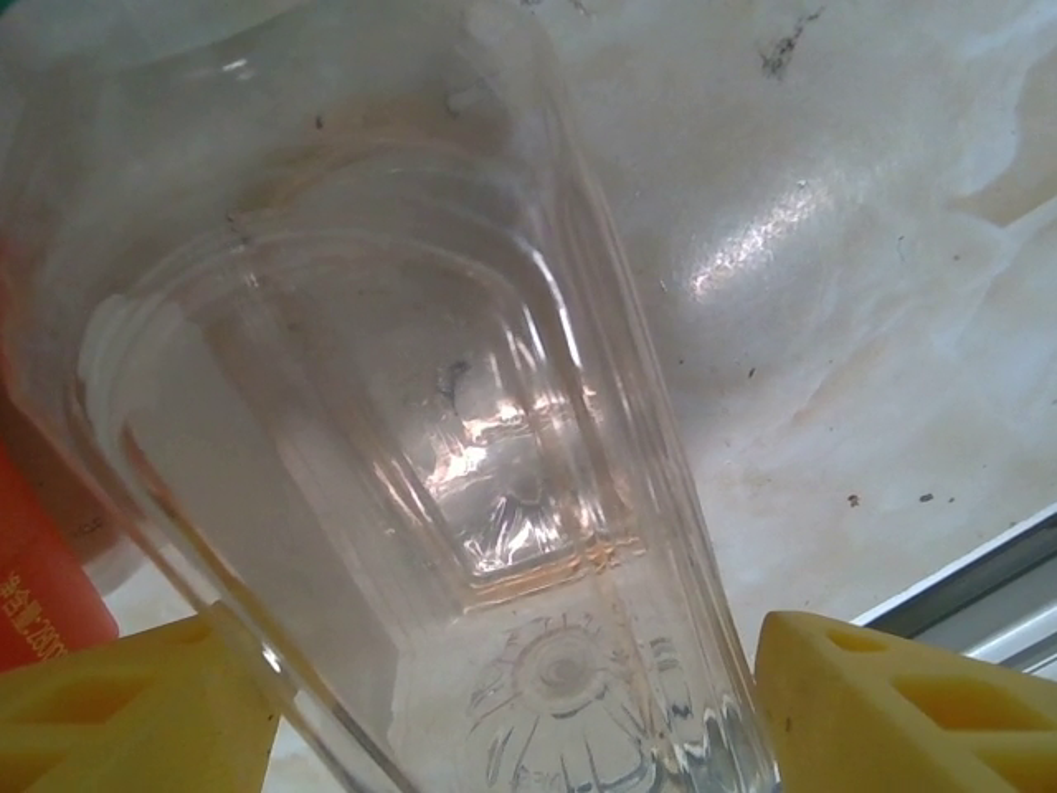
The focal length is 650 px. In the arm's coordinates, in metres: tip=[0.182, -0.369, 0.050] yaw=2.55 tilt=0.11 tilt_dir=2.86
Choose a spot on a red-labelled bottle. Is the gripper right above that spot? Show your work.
Red-labelled bottle: at (42, 579)
Where the gripper would land: (503, 502)
Offset right in the picture ≈ -0.070 m
Offset up in the picture ≈ 0.007 m (measured parallel to the ground, though from here the point appears below the landing spot)
Picture right, in the arm's axes = (cos(yaw), sin(yaw)) = (cos(2.55), sin(2.55)) = (-0.830, 0.558)
Picture up, in the arm's axes = (-sin(yaw), cos(yaw)) = (-0.558, -0.830)
Move = offset right · picture right + offset up · picture up = -0.070 · (-0.830, 0.558) + 0.007 · (-0.558, -0.830) = (0.054, -0.045) m
Goal = tip + move = (0.182, -0.369) + (0.054, -0.045) = (0.236, -0.414) m
Length of the move = √(0.054² + (-0.045)²) = 0.070 m
Lined up (within 0.02 m)? 0.070 ≥ 0.02, so no
